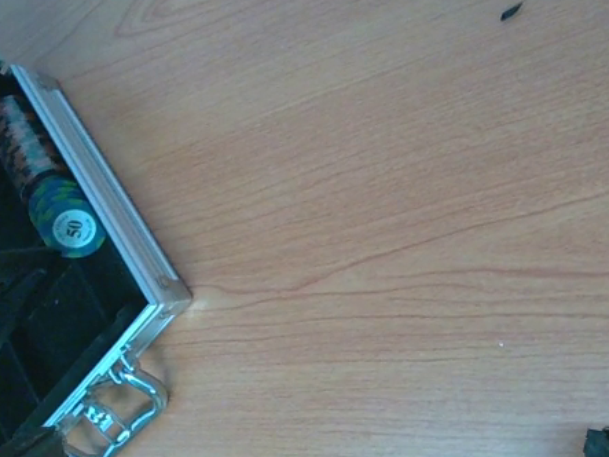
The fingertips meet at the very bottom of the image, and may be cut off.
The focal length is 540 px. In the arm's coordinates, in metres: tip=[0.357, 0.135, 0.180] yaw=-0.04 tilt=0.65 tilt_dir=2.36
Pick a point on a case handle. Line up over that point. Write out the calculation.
Case handle: at (117, 430)
Spot straight below the gripper: (512, 331)
Error right in the image ≈ -0.253 m
Error up in the image ≈ -0.087 m
Image right, in the arm's axes = (cos(yaw), sin(yaw)) = (cos(-0.04), sin(-0.04)) = (0.999, -0.040)
Image up, in the arm's axes = (-sin(yaw), cos(yaw)) = (0.040, 0.999)
Move = error right * image right + error up * image up = -0.253 * (0.999, -0.040) + (-0.087) * (0.040, 0.999) = (-0.256, -0.077) m
New position = tip + move = (0.357, 0.135) + (-0.256, -0.077) = (0.101, 0.058) m
Length of the move = sqrt((-0.256)^2 + (-0.077)^2) = 0.267 m
Already lined up (within 0.02 m)? 0.267 >= 0.02, so no
